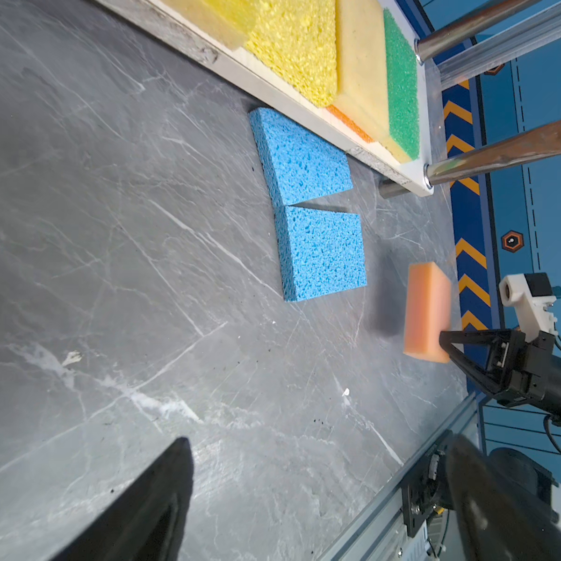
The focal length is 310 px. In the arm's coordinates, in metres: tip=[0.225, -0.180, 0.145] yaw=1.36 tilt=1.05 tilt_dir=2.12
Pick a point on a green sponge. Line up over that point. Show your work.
Green sponge: at (399, 53)
Where the gripper would land: (128, 401)
Offset right in the image ≈ 0.179 m
Offset up in the image ≈ 0.287 m
Image right, in the arm's axes = (cos(yaw), sin(yaw)) = (cos(1.36), sin(1.36)) = (0.209, 0.978)
Image up, in the arm's axes = (-sin(yaw), cos(yaw)) = (-0.978, 0.209)
Move = offset right * image right + offset up * image up = 0.179 * (0.209, 0.978) + 0.287 * (-0.978, 0.209) = (-0.243, 0.235) m
New position = tip + move = (0.225, -0.180) + (-0.243, 0.235) = (-0.018, 0.055) m
Length of the move = sqrt((-0.243)^2 + 0.235^2) = 0.338 m
Lined up before moving (within 0.02 m)? 0.338 >= 0.02, so no
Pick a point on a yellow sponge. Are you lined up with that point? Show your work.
Yellow sponge: at (291, 41)
Where the gripper would land: (128, 401)
Offset right in the image ≈ 0.036 m
Offset up in the image ≈ 0.193 m
Image right, in the arm's axes = (cos(yaw), sin(yaw)) = (cos(1.36), sin(1.36)) = (0.209, 0.978)
Image up, in the arm's axes = (-sin(yaw), cos(yaw)) = (-0.978, 0.209)
Move = offset right * image right + offset up * image up = 0.036 * (0.209, 0.978) + 0.193 * (-0.978, 0.209) = (-0.181, 0.076) m
New position = tip + move = (0.225, -0.180) + (-0.181, 0.076) = (0.044, -0.104) m
Length of the move = sqrt((-0.181)^2 + 0.076^2) = 0.196 m
Lined up (within 0.02 m)? 0.196 >= 0.02, so no
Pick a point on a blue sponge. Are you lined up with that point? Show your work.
Blue sponge: at (306, 166)
Where the gripper would land: (128, 401)
Offset right in the image ≈ 0.126 m
Offset up in the image ≈ 0.178 m
Image right, in the arm's axes = (cos(yaw), sin(yaw)) = (cos(1.36), sin(1.36)) = (0.209, 0.978)
Image up, in the arm's axes = (-sin(yaw), cos(yaw)) = (-0.978, 0.209)
Move = offset right * image right + offset up * image up = 0.126 * (0.209, 0.978) + 0.178 * (-0.978, 0.209) = (-0.148, 0.160) m
New position = tip + move = (0.225, -0.180) + (-0.148, 0.160) = (0.077, -0.020) m
Length of the move = sqrt((-0.148)^2 + 0.160^2) = 0.218 m
Lined up (within 0.02 m)? 0.218 >= 0.02, so no
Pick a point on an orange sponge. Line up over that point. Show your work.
Orange sponge: at (427, 314)
Where the gripper would land: (128, 401)
Offset right in the image ≈ 0.294 m
Offset up in the image ≈ 0.056 m
Image right, in the arm's axes = (cos(yaw), sin(yaw)) = (cos(1.36), sin(1.36)) = (0.209, 0.978)
Image up, in the arm's axes = (-sin(yaw), cos(yaw)) = (-0.978, 0.209)
Move = offset right * image right + offset up * image up = 0.294 * (0.209, 0.978) + 0.056 * (-0.978, 0.209) = (0.007, 0.299) m
New position = tip + move = (0.225, -0.180) + (0.007, 0.299) = (0.232, 0.119) m
Length of the move = sqrt(0.007^2 + 0.299^2) = 0.299 m
Lined up before moving (within 0.02 m)? 0.299 >= 0.02, so no
